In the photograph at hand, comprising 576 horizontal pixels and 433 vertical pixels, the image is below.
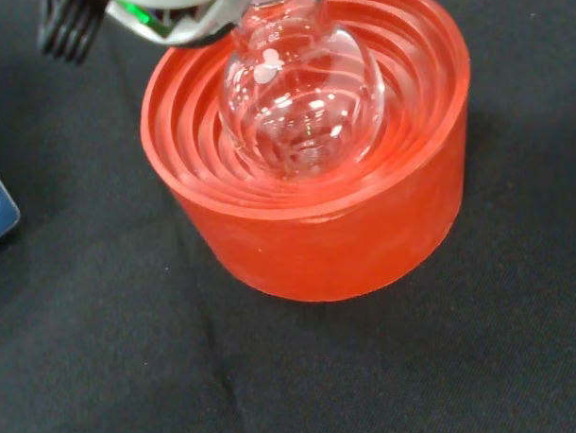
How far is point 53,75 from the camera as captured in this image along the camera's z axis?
27.6 cm

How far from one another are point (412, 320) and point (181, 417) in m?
0.07

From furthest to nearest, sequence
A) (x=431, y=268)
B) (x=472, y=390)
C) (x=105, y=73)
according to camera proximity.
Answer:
(x=105, y=73), (x=431, y=268), (x=472, y=390)

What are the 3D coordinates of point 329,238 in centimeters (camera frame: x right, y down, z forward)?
(1.1, 0.6, 14.8)

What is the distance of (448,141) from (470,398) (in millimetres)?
69

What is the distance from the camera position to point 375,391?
0.16 metres

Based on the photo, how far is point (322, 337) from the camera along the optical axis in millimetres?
175

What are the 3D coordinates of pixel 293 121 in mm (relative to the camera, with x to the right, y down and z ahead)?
(1, -27, 163)

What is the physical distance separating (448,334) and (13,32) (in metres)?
0.27

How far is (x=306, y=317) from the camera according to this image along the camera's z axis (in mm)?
179

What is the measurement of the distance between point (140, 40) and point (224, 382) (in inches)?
6.91

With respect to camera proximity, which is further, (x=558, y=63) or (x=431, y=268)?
(x=558, y=63)

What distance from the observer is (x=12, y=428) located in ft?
0.59

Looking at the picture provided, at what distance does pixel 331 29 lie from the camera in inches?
6.24

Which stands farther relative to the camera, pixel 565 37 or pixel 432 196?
pixel 565 37

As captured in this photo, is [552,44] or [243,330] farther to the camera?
[552,44]

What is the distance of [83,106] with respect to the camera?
0.848 feet

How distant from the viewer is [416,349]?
0.17 meters

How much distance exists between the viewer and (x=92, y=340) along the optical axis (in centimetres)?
19.2

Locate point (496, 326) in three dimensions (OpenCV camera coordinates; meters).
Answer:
(0.059, 0.031, 0.165)

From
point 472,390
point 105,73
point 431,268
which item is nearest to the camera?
point 472,390

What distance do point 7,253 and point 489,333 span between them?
0.570 feet

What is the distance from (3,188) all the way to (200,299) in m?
0.09
